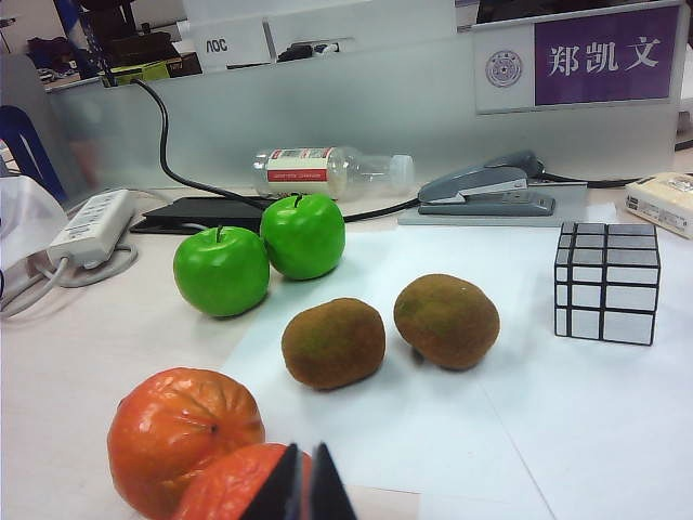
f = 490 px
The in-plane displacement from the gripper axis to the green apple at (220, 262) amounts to 4 inches left and 5 inches down.
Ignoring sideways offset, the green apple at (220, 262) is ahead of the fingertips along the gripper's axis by 11 inches.
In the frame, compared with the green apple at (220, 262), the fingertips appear lower.
